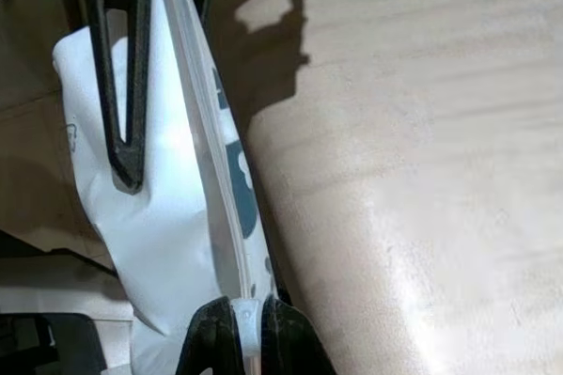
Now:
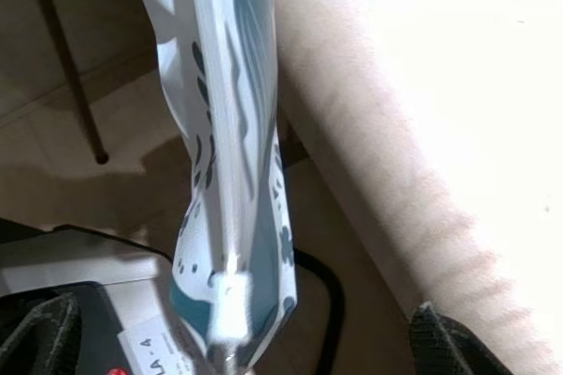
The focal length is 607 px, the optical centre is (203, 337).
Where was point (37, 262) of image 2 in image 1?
[30, 285]
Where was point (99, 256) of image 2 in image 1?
[89, 290]
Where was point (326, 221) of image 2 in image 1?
hidden
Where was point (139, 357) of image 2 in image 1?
out of view
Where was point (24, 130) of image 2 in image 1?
[37, 124]
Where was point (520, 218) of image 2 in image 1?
out of view
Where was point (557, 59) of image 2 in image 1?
[556, 357]
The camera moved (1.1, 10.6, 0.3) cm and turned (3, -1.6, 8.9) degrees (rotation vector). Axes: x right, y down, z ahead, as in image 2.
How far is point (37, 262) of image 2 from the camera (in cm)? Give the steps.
In image 1: (30, 285)
Lens distortion: small
Without the rotation = (30, 285) rotated by (-3, 1.6, -8.9) degrees = (45, 343)
Parallax in y = 343 - 262 = 81 px
Pixels from centre = 343 - 337 = 6 px
Depth = (focal length · move down - pixels from centre · move ahead) / parallax = (607 · 10.6 - 6 · 0.3) / 81 = (6434.2 - 1.8) / 81 = 6432.4 / 81 = 79.4 cm
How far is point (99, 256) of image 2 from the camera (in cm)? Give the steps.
In image 1: (89, 290)
Lens distortion: small
Without the rotation = (89, 290) rotated by (-3, 1.6, -8.9) degrees = (103, 339)
Parallax in y = 339 - 256 = 83 px
Pixels from centre = 339 - 337 = 2 px
Depth = (focal length · move down - pixels from centre · move ahead) / parallax = (607 · 10.6 - 2 · 0.3) / 83 = (6434.2 - 0.6) / 83 = 6433.6 / 83 = 77.5 cm
